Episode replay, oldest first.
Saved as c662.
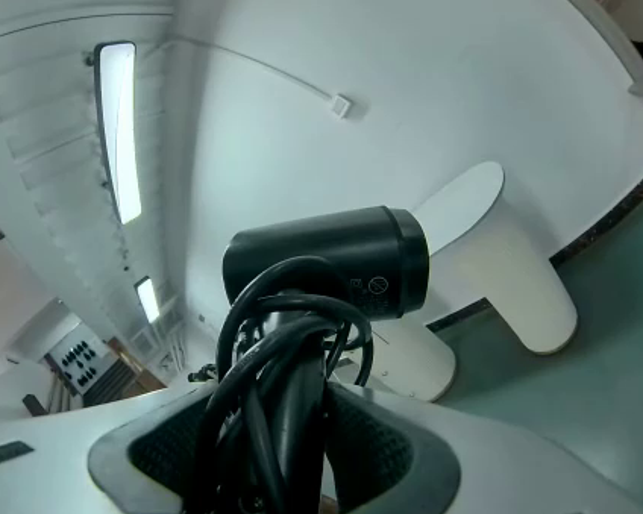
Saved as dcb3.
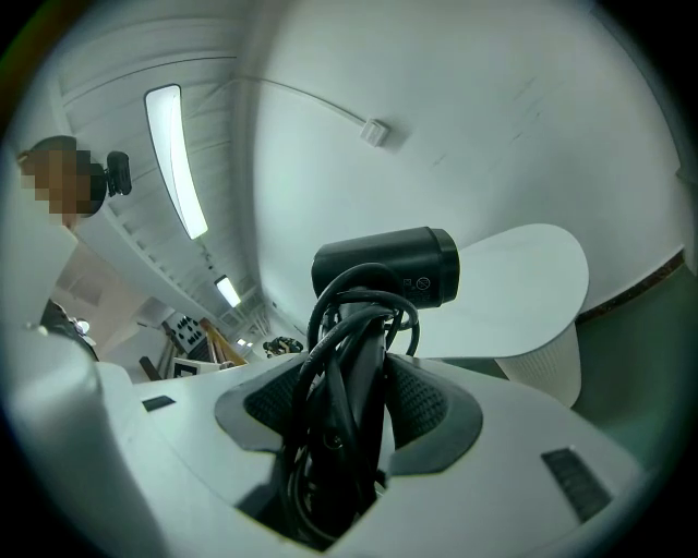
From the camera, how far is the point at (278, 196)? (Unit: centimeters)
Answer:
114.3 cm
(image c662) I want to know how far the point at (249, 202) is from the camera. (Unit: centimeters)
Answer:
157.9 cm
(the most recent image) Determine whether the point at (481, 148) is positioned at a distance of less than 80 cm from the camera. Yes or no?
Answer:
yes
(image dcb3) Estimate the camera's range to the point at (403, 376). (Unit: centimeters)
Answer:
8.4 cm
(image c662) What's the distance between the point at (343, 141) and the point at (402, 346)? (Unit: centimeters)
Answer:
104.5 cm
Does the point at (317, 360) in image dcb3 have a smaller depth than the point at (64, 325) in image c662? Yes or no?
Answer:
yes
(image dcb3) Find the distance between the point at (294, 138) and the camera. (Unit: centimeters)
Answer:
74.0 cm
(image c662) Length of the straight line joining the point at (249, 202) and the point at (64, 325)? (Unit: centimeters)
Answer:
563.7 cm
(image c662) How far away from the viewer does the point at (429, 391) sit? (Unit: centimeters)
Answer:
109.3 cm
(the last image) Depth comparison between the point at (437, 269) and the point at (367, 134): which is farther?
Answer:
the point at (367, 134)
